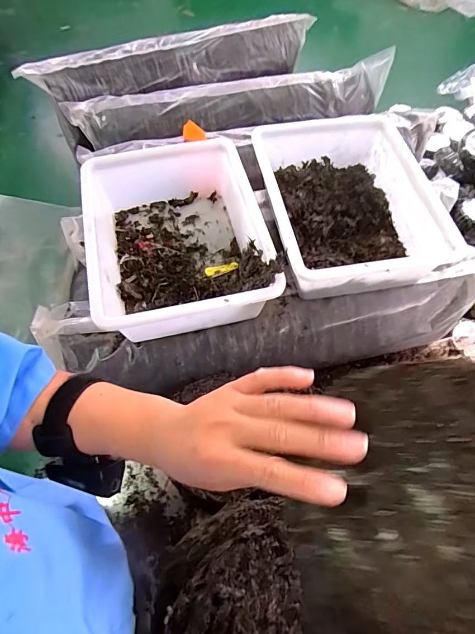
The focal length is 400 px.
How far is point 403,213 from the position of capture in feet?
2.44

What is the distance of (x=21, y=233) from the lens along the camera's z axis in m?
1.15

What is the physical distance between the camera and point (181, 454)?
28.4cm

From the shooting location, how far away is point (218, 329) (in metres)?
0.67

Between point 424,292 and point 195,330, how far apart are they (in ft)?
1.37

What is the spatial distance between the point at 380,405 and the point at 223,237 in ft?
1.78

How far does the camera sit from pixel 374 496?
24.9 centimetres

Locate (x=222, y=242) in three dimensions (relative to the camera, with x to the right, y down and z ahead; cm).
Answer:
(-2.8, -14.0, 74.2)

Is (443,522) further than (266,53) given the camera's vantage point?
No

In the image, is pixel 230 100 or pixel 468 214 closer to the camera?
pixel 230 100

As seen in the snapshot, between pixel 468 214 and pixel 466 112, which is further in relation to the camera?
pixel 466 112

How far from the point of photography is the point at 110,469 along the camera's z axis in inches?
13.99

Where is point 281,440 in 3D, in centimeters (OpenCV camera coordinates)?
(2.8, 7.8, 25.2)

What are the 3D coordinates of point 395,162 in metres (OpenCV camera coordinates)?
(0.296, -0.288, 0.741)

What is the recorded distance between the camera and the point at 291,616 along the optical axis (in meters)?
0.31

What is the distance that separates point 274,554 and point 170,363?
1.269 feet

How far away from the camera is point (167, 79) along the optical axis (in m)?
1.05

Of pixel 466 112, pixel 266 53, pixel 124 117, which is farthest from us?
pixel 466 112

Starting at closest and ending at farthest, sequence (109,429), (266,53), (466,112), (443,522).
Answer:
1. (443,522)
2. (109,429)
3. (266,53)
4. (466,112)

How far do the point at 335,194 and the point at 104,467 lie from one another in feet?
2.13

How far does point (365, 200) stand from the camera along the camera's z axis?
2.577 ft

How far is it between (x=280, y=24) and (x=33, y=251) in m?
0.98

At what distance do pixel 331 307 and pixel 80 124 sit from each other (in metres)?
0.72
